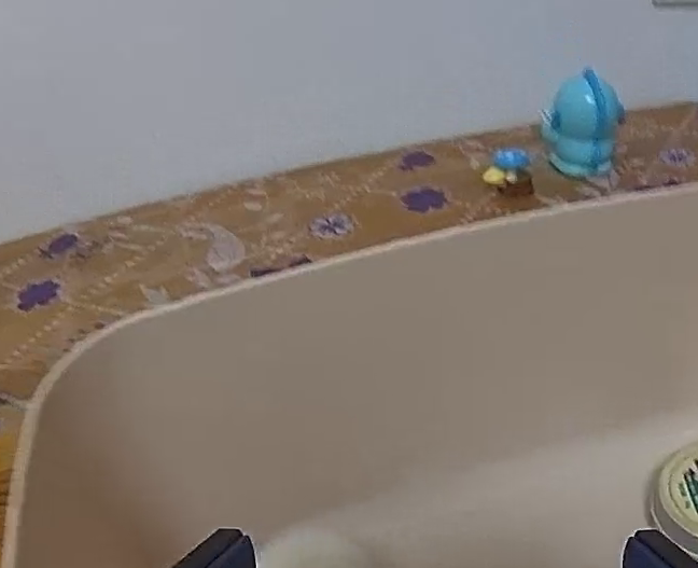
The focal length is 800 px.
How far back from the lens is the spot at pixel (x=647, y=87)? 0.611 m
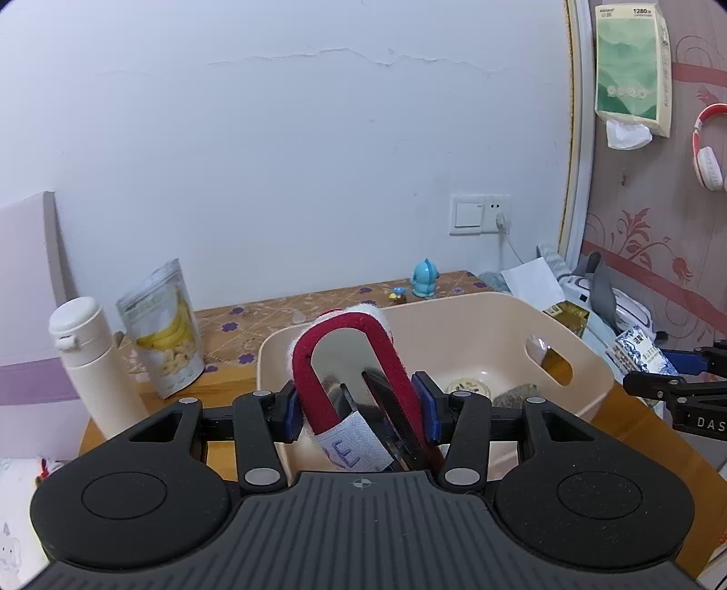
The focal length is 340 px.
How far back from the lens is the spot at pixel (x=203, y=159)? 0.496 m
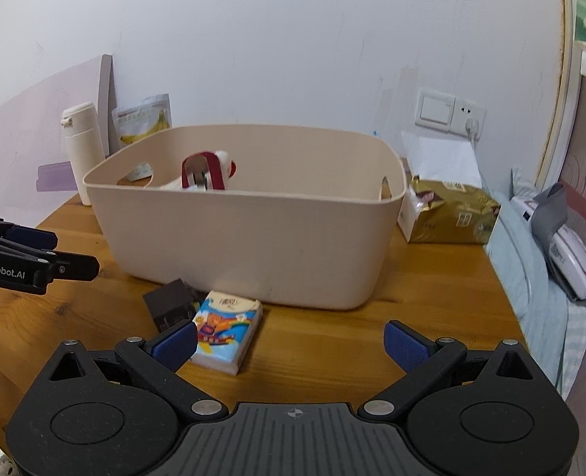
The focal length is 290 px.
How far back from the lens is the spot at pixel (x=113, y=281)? 0.284 m
